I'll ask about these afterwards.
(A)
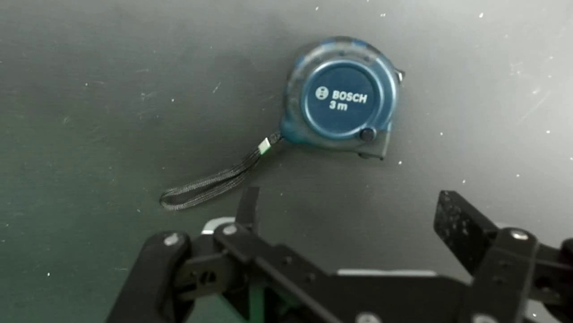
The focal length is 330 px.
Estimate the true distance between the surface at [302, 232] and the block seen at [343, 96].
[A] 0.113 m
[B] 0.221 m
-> A
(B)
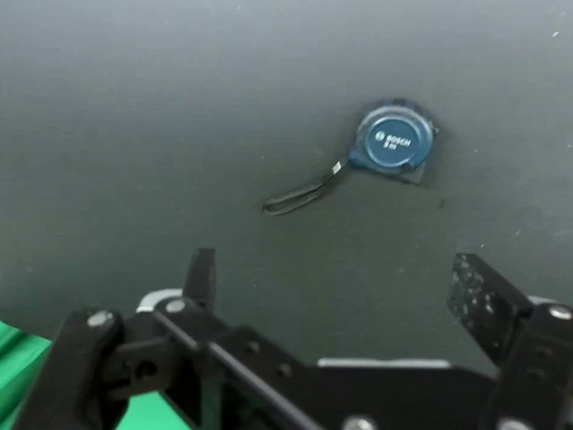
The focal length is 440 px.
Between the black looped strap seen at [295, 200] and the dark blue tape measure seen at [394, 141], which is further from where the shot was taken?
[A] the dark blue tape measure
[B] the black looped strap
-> B
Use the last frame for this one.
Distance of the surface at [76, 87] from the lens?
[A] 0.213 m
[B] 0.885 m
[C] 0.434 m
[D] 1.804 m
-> C
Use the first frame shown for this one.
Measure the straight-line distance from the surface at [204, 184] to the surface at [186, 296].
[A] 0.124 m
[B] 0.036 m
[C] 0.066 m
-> A
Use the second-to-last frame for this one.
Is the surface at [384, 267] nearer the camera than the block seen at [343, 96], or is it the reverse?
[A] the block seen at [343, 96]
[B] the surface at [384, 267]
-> A
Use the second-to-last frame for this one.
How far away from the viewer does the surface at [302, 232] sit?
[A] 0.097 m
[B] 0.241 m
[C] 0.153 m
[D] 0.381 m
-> B
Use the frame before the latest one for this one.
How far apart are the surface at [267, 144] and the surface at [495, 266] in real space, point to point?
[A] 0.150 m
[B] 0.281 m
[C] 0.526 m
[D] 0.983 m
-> A
